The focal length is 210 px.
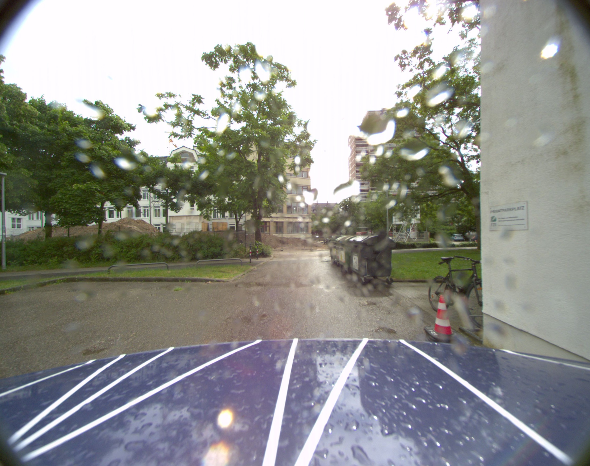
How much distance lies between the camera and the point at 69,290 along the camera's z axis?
6.42 m

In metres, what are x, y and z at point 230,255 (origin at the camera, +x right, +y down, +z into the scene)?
(-4.37, 1.35, 13.76)

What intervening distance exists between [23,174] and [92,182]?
2.80 m

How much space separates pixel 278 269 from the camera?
9.88 m

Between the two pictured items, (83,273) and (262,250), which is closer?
(83,273)

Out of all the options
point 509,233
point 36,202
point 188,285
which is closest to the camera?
point 509,233

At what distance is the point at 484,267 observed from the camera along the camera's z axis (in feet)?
7.89

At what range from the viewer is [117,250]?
11.8 metres

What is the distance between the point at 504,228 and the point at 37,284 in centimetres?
1181

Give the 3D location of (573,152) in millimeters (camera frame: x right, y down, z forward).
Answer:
(2179, -647, 1626)

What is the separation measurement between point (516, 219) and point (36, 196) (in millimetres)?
20478

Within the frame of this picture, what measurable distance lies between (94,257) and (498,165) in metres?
16.4

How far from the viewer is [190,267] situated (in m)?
10.9

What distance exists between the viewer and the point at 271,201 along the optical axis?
12113mm

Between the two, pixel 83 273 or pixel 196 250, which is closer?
pixel 83 273

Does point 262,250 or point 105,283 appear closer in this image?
point 105,283

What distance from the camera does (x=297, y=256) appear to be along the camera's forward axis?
663 inches

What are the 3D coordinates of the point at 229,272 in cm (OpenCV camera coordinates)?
(-285, 157, 887)

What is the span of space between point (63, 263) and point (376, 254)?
16.0 metres

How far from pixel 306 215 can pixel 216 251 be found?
3368 centimetres

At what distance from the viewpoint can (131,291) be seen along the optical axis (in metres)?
6.17

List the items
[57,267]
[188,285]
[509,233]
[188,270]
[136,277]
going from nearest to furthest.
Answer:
[509,233] < [188,285] < [136,277] < [188,270] < [57,267]

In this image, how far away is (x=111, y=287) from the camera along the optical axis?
21.9ft
